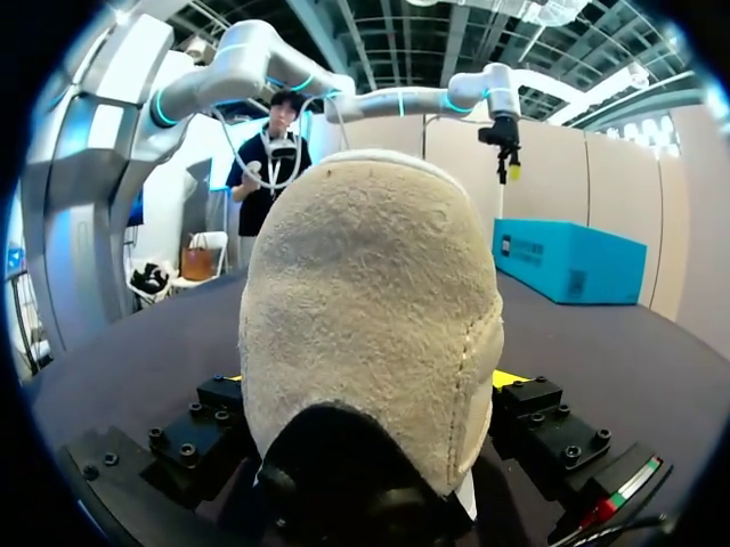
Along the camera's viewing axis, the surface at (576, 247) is 30.3 cm out.
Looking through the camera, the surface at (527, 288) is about 41.8 cm away.
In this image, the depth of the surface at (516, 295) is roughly 37.5 cm.
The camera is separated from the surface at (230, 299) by 29.8 cm.
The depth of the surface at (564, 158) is 134.9 cm.
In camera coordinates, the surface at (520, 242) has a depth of 47.9 cm.
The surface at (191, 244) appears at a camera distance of 163.0 cm.
